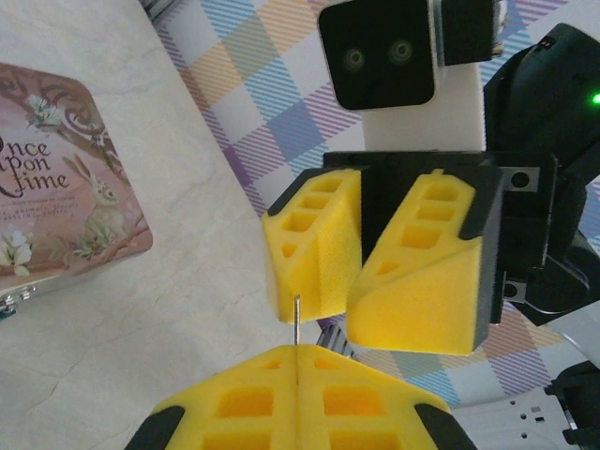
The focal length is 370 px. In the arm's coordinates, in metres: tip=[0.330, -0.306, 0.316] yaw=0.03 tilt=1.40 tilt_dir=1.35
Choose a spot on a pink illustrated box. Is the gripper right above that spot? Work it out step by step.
Pink illustrated box: at (71, 216)
Going straight down, the gripper lands at: (297, 365)
Gap right in the image: about -0.020 m
Gap up in the image: about 0.173 m
Image right, in the arm's axes = (cos(yaw), sin(yaw)) = (cos(0.03), sin(0.03)) = (1.000, 0.030)
Image up, in the arm's axes = (-sin(yaw), cos(yaw)) = (-0.030, 1.000)
Move = gap right * image right + gap up * image up = -0.020 * (1.000, 0.030) + 0.173 * (-0.030, 1.000) = (-0.025, 0.172) m
New position = tip + move = (0.330, -0.306) + (-0.025, 0.172) = (0.305, -0.134) m
Length of the move = sqrt((-0.025)^2 + 0.172^2) = 0.174 m
Lined up (within 0.02 m)? 0.174 >= 0.02, so no
